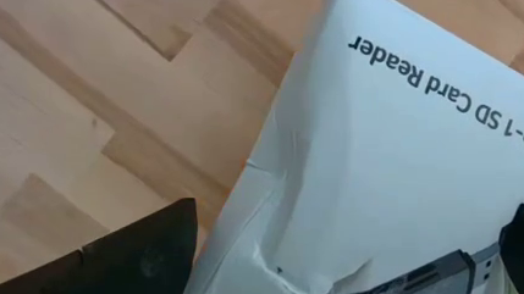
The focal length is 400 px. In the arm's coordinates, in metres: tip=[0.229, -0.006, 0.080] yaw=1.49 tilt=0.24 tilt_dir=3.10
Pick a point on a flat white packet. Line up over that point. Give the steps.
Flat white packet: pixel (419, 166)
Where the gripper would land: (356, 221)
Offset right in the picture ≈ 0.013 m
Offset up in the picture ≈ 0.018 m
Picture right, in the arm's axes = (cos(yaw), sin(yaw)) = (cos(1.49), sin(1.49)) = (0.081, 0.997)
Picture up, in the arm's axes = (-sin(yaw), cos(yaw)) = (-0.997, 0.081)
Move = offset right × picture right + offset up × picture up = 0.013 × (0.081, 0.997) + 0.018 × (-0.997, 0.081) = (-0.017, 0.014) m
New position = tip + move = (0.229, -0.006) + (-0.017, 0.014) = (0.212, 0.008) m
Distance to move = √((-0.017)² + 0.014²) = 0.022 m
Lined up to begin with (within 0.02 m)? 0.022 ≥ 0.02, so no
